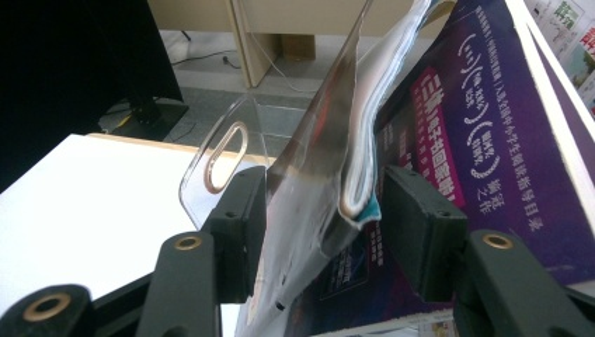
**Question:** How far does pixel <194, 16> lie from the point of view of this shot? Use m.
**Answer:** 1.5 m, roughly.

**Question:** How far back from the lens is pixel <66, 108>? Use m.
**Answer:** The depth is 1.3 m.

**Question:** Which of pixel <112, 215> and pixel <427, 59> is the camera farther from?
**Answer:** Pixel <112, 215> is farther.

**Question:** Is the distance from the camera to pixel <205, 93> greater than the distance to pixel <376, 298>? Answer yes or no.
**Answer:** yes

